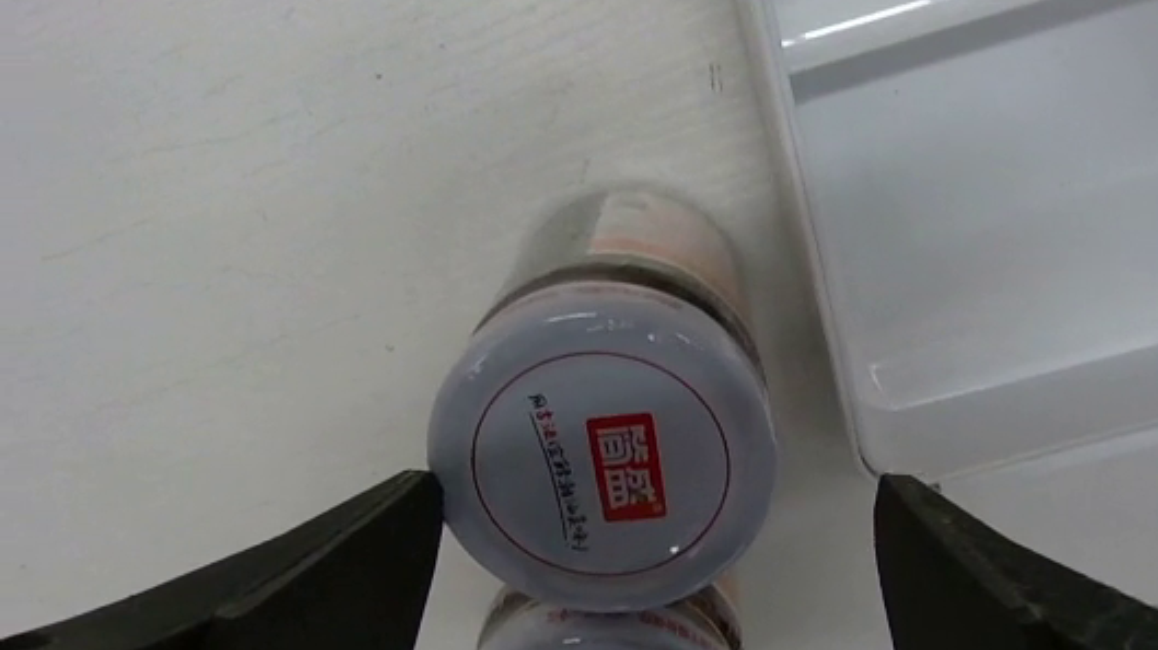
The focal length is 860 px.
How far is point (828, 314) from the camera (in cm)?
20.8
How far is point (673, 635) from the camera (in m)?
0.167
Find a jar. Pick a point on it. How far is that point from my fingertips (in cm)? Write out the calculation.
Where the fingertips would meet: at (652, 492), depth: about 14.9 cm
Jar: at (605, 451), depth: about 14.6 cm
Forward = object depth - fingertip depth = 14.6 - 14.9 = -0.3 cm
Right of the fingertips: about -0.8 cm
Down from the fingertips: about -0.7 cm
Total distance = sqrt(forward^2 + right^2 + down^2) = sqrt((-0.3)^2 + (-0.8)^2 + (-0.7)^2) = 1.1 cm
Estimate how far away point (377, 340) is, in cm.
23.8
